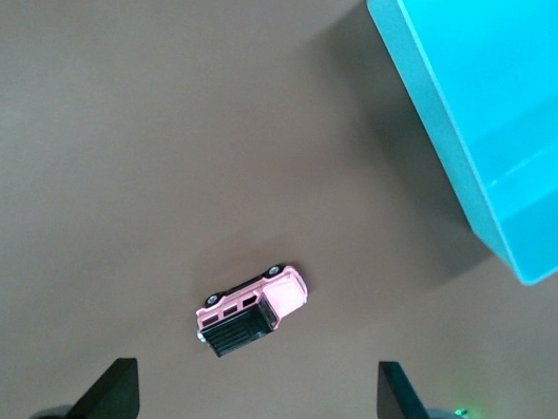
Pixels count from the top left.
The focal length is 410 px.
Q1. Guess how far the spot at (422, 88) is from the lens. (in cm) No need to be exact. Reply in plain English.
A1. In camera coordinates, the spot at (422, 88) has a depth of 36cm.

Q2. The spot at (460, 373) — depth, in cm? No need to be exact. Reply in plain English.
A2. The z-distance from the camera to the spot at (460, 373) is 56cm.

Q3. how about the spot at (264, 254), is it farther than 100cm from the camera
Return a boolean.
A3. False

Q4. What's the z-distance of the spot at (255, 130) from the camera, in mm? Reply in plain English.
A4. From where the picture was taken, the spot at (255, 130) is about 415mm away.

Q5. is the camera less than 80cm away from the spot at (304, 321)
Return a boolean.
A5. True

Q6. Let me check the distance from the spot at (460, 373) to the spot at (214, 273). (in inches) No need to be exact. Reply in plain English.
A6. The straight-line distance between the spot at (460, 373) and the spot at (214, 273) is 15in.

